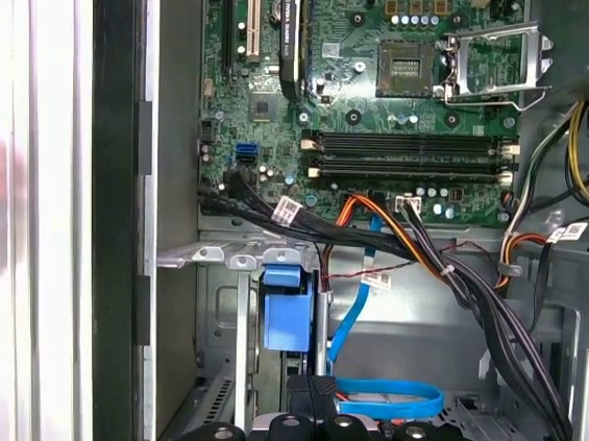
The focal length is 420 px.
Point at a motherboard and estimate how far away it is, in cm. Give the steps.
Pixel: (328, 84)
Opposite edges: (201, 90), (509, 103)
Span in the image = sqrt((509 - 201)^2 + (103 - 90)^2) = 308 px
Physical span: about 23.4 cm
Depth = focal length * physical span / span in the image = 420 * 23.4 / 308 = 31.9 cm
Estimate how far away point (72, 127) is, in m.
0.36
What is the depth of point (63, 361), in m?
0.37
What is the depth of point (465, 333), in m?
0.35
